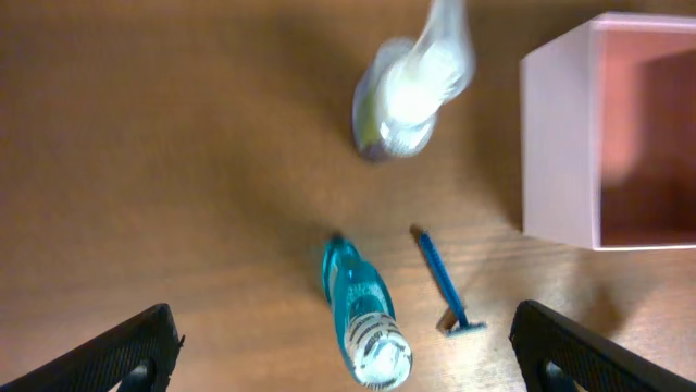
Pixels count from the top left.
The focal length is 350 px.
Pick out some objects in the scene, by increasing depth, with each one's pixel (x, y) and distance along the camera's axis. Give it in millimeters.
teal plastic bottle: [372, 345]; 179 mm
clear pump bottle: [397, 101]; 232 mm
blue razor: [433, 258]; 359 mm
pink storage box: [609, 103]; 392 mm

